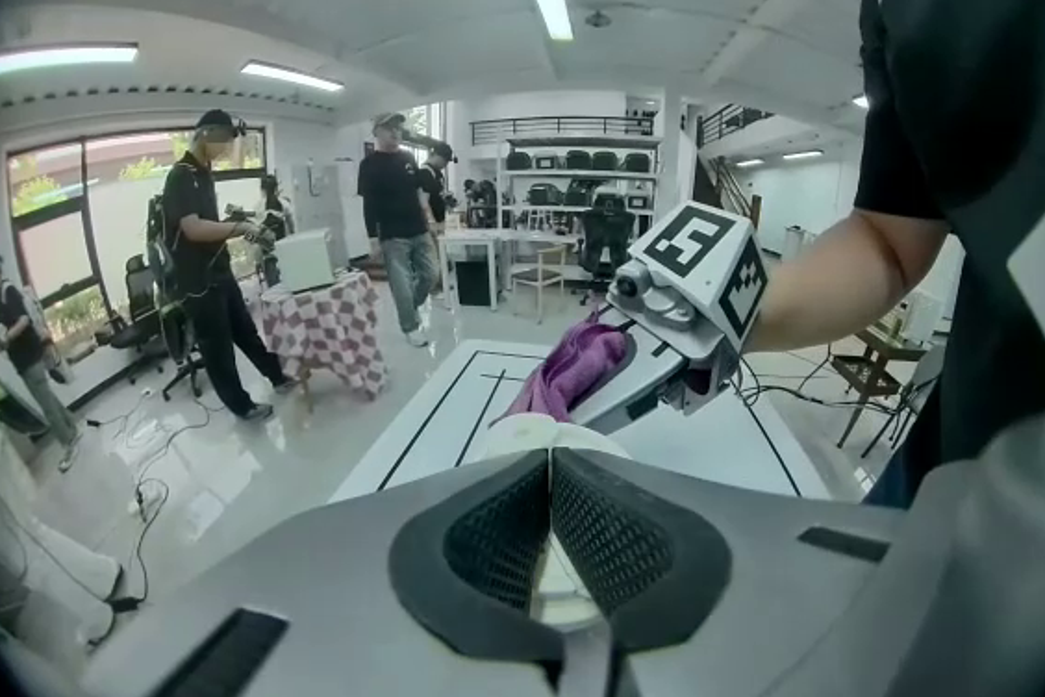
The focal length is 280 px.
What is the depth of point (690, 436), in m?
0.389
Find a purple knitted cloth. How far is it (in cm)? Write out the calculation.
Position in the image: (590, 349)
Opposite edges: (545, 359), (584, 394)
Size in pixels = √((584 − 545)² + (394 − 359)²) = 52 px
True size ≈ 3.6 cm
Depth = focal length × true size / size in pixels = 280 × 3.6 / 52 = 19.4 cm
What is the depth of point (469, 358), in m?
0.558
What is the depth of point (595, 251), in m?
3.119
